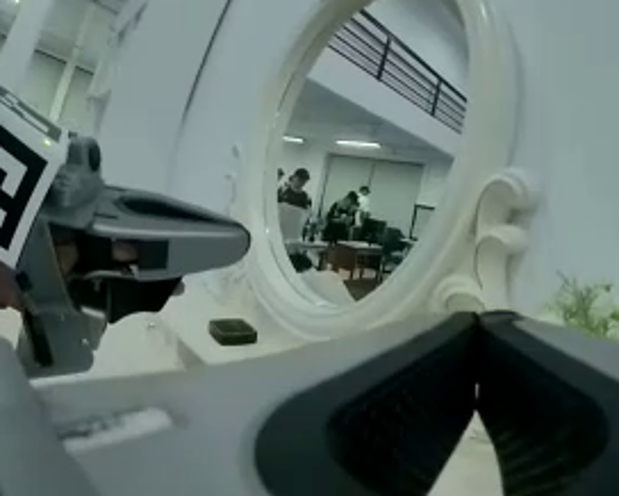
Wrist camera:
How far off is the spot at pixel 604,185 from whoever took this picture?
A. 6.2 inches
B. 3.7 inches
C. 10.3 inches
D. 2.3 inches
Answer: C
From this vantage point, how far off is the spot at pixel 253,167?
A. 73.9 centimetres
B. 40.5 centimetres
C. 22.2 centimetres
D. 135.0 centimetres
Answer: A
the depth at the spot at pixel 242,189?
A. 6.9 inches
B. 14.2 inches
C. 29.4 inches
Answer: C
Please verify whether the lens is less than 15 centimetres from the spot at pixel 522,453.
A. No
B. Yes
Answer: B
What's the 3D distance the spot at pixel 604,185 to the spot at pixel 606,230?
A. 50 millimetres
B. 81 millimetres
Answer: A
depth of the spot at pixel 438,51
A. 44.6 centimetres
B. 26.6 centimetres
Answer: A
